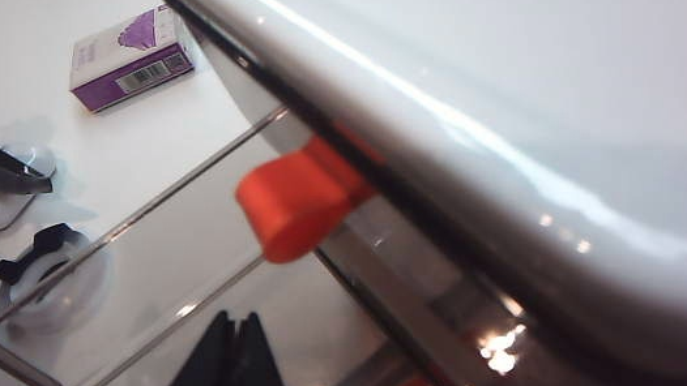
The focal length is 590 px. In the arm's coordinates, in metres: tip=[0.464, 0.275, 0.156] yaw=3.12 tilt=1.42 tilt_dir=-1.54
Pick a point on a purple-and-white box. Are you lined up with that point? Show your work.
Purple-and-white box: pixel (132, 60)
Where the gripper would land if lowered straight down: below the image
Error right in the image ≈ -0.130 m
Error up in the image ≈ 0.246 m
Image right, in the arm's axes = (cos(yaw), sin(yaw)) = (cos(3.12), sin(3.12)) = (-1.000, 0.022)
Image up, in the arm's axes = (-sin(yaw), cos(yaw)) = (-0.022, -1.000)
Move = error right × image right + error up × image up = -0.130 × (-1.000, 0.022) + 0.246 × (-0.022, -1.000) = (0.125, -0.249) m
New position = tip + move = (0.464, 0.275) + (0.125, -0.249) = (0.589, 0.026) m
Length of the move = √(0.125² + (-0.249)²) = 0.279 m
Lined up (within 0.02 m)? 0.279 ≥ 0.02, so no
